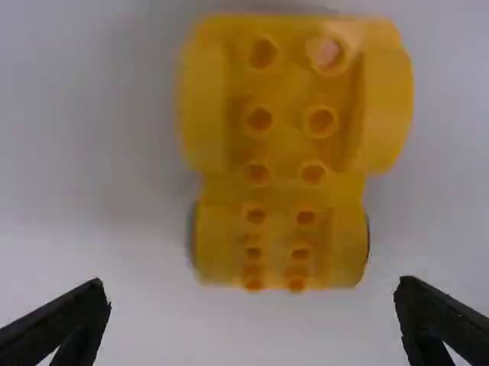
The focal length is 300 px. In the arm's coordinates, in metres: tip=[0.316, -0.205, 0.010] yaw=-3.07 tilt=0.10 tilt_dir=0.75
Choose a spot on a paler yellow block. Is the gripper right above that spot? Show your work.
Paler yellow block: at (296, 103)
Where the gripper would land: (255, 262)
Offset right in the image ≈ 0.011 m
Offset up in the image ≈ 0.056 m
Image right, in the arm's axes = (cos(yaw), sin(yaw)) = (cos(-3.07), sin(-3.07)) = (-0.997, -0.072)
Image up, in the arm's axes = (-sin(yaw), cos(yaw)) = (0.072, -0.997)
Move = offset right * image right + offset up * image up = 0.011 * (-0.997, -0.072) + 0.056 * (0.072, -0.997) = (-0.007, -0.057) m
Target = tip + move = (0.316, -0.205) + (-0.007, -0.057) = (0.309, -0.262) m
Distance to move = sqrt((-0.007)^2 + (-0.057)^2) = 0.057 m
Lined up (within 0.02 m)? 0.057 >= 0.02, so no
